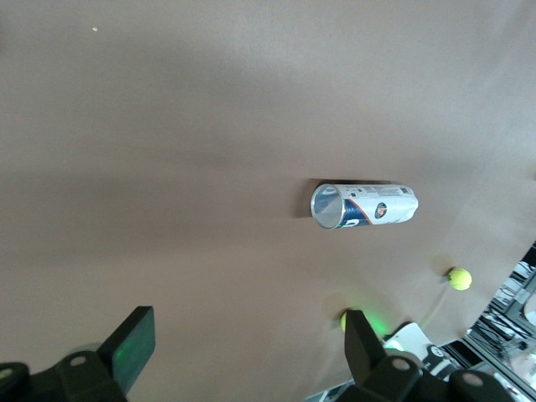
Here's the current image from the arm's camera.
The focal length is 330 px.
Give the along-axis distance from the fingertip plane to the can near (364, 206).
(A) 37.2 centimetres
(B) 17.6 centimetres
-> A
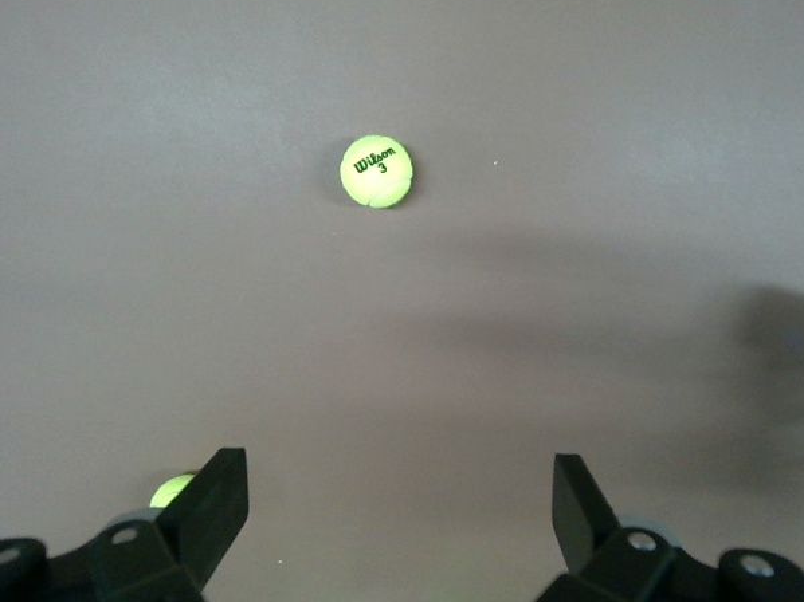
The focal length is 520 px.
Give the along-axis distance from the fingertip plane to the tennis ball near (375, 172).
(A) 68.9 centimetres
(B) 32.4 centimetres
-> B
